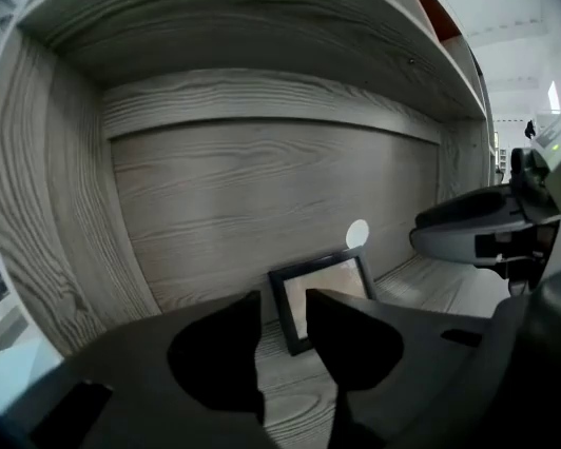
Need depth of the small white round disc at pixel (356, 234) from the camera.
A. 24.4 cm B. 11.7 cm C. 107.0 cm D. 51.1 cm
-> A
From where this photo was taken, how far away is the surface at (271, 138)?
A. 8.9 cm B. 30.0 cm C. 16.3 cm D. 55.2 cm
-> C
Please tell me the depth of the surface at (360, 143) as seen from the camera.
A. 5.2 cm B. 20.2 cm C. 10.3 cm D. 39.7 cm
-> B
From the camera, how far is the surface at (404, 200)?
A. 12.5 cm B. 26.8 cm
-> B
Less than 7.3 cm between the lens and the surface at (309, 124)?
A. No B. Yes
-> A
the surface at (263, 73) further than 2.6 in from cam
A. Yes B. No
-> A
